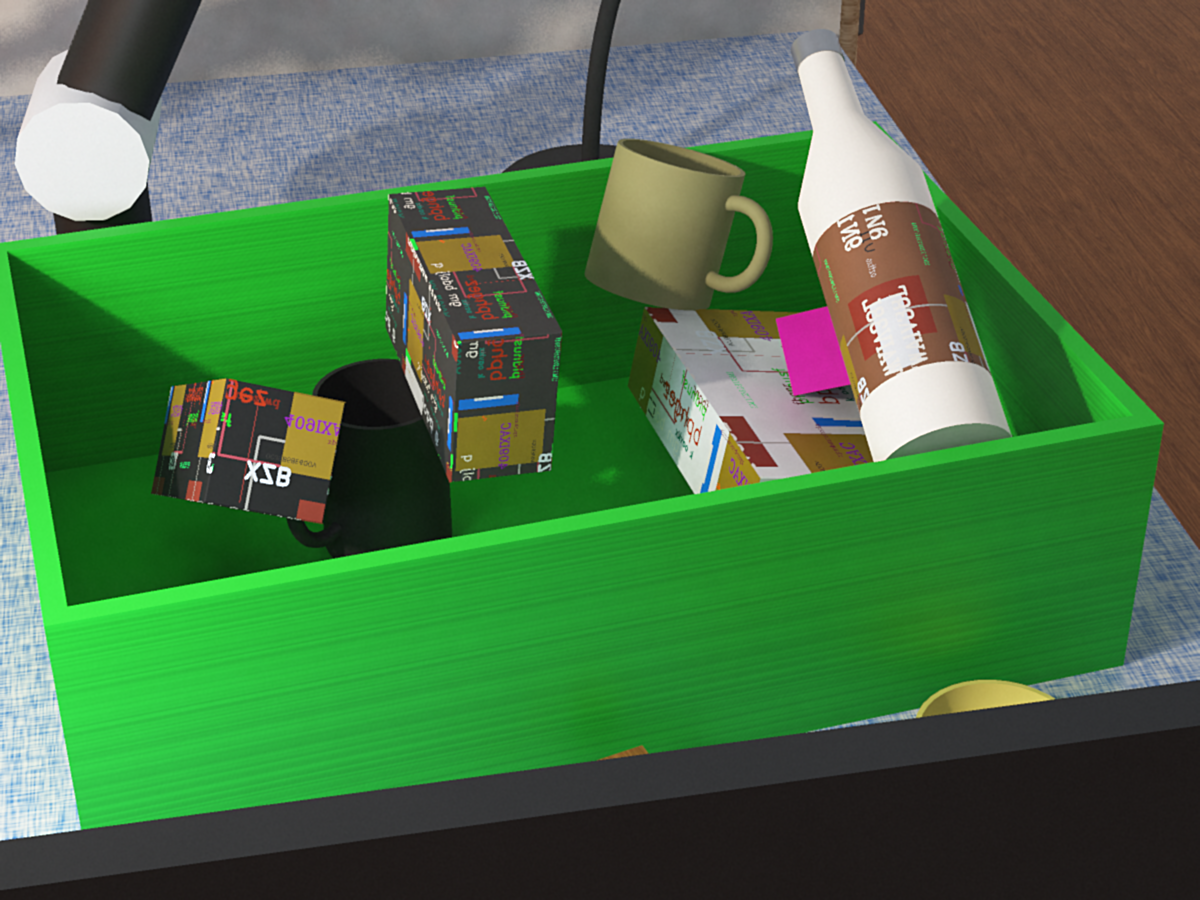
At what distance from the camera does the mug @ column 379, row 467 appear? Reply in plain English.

Somewhere near 131.6 centimeters.

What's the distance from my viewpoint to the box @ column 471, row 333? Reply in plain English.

Approximately 121.3 centimeters.

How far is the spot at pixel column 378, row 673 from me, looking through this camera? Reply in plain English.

Maybe 112.7 centimeters.

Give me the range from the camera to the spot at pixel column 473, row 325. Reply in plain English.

About 122.0 centimeters.

